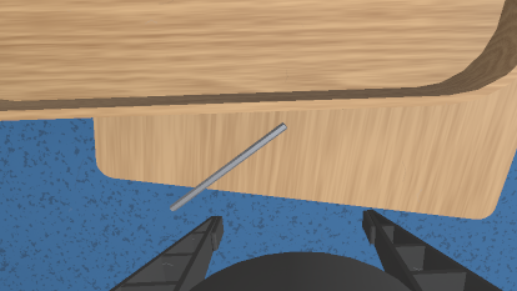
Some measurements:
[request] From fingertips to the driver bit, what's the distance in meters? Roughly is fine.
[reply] 0.05 metres
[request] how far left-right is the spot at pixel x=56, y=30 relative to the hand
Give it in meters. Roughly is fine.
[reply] left by 0.11 metres
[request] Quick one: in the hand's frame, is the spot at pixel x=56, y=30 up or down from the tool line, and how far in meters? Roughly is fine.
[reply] up by 0.09 metres
